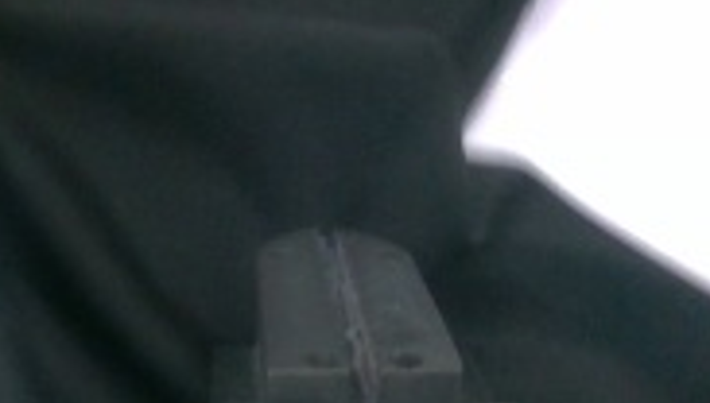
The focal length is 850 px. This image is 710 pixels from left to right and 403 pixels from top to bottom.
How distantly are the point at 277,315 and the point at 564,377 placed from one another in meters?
0.048

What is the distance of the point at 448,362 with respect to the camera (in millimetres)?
78

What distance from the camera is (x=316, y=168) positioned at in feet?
0.409

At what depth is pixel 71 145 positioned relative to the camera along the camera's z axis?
123 millimetres

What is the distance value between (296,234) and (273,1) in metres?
0.046

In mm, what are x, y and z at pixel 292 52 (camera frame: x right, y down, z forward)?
(-10, -22, 128)

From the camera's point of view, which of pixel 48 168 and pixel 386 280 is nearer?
pixel 386 280

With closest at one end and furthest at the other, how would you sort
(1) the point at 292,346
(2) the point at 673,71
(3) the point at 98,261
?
(1) the point at 292,346, (3) the point at 98,261, (2) the point at 673,71

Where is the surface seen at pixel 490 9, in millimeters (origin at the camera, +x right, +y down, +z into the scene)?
(21, -31, 142)

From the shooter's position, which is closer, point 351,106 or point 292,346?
point 292,346

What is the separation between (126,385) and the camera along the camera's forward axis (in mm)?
107

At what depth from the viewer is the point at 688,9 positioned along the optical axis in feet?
0.477

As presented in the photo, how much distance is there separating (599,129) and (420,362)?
0.186ft

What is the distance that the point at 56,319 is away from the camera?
111mm

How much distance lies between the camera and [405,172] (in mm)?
126

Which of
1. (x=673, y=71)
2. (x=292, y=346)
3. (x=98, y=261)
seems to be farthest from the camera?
(x=673, y=71)

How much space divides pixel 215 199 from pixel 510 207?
0.043 metres

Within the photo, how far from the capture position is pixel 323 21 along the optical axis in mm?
139

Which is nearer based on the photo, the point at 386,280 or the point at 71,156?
the point at 386,280

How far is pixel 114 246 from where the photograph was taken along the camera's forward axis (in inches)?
4.59

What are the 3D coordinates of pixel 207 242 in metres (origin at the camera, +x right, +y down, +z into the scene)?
(-0.021, 0.006, 0.119)

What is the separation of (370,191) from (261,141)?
18 millimetres

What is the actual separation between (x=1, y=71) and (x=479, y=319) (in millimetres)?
82
